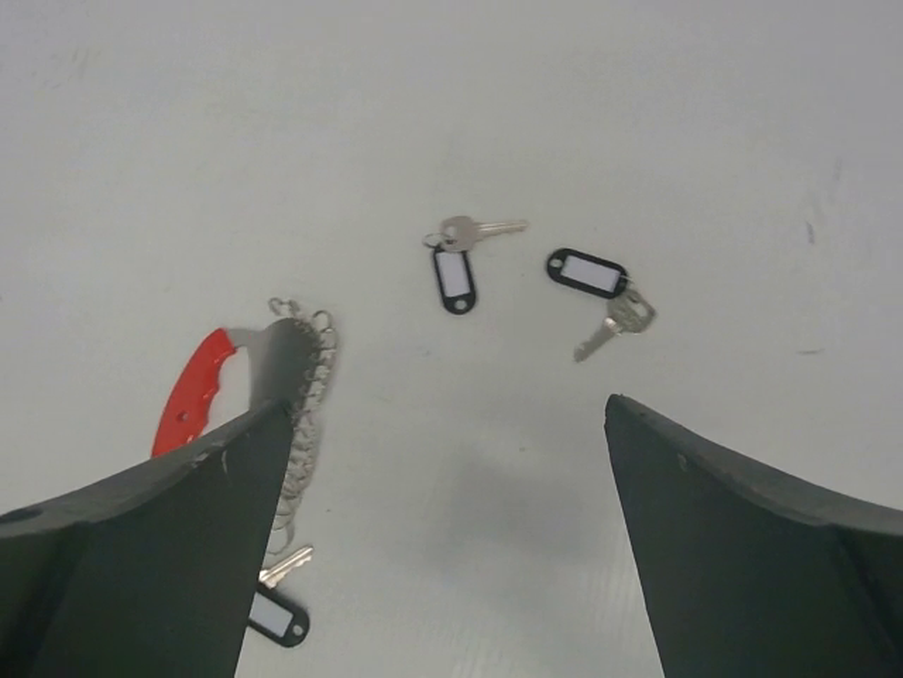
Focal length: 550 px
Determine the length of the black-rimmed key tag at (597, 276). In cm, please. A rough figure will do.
5 cm

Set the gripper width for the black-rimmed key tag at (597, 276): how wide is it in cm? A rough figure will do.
2 cm

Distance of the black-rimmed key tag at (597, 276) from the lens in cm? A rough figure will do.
31 cm

